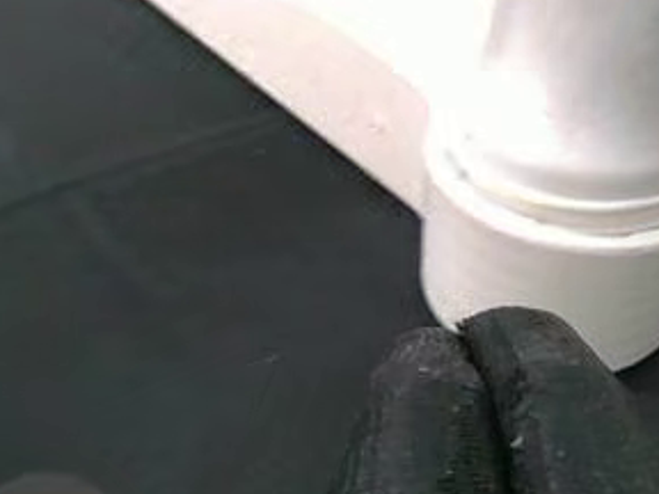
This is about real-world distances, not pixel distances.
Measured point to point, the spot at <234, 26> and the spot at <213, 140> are 3.3cm apart.
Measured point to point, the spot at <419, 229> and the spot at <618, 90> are 7.6cm apart.
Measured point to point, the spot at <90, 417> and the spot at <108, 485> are 1.6cm apart.
